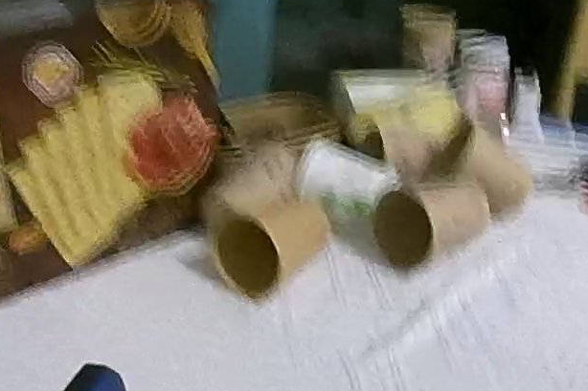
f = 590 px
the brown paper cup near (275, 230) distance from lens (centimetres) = 42.1
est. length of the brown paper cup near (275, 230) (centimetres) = 9.7
